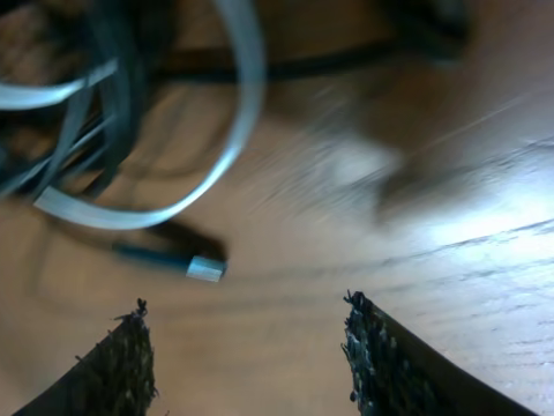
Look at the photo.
- What distance is there between the silver-tipped plug located at (203, 268) and pixel (269, 215)?
- 0.041 m
- How far back from the lens is the silver-tipped plug located at (203, 268)?
- 0.149 m
- camera to pixel (403, 147) distance pls
- 0.101 m
